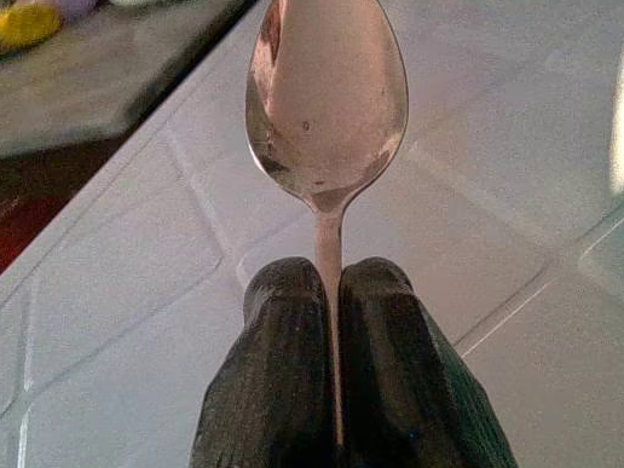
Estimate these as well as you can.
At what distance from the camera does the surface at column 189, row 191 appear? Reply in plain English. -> The estimated depth of the surface at column 189, row 191 from the camera is 288 mm.
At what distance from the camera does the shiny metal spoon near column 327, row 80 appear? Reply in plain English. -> The estimated depth of the shiny metal spoon near column 327, row 80 from the camera is 121 mm.
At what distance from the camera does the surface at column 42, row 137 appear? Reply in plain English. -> The estimated depth of the surface at column 42, row 137 from the camera is 503 mm.
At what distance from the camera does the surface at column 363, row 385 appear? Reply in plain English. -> The estimated depth of the surface at column 363, row 385 from the camera is 67 mm.
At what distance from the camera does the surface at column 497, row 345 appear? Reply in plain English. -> The estimated depth of the surface at column 497, row 345 from the camera is 156 mm.
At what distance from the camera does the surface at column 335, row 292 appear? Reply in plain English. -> The estimated depth of the surface at column 335, row 292 from the camera is 98 mm.
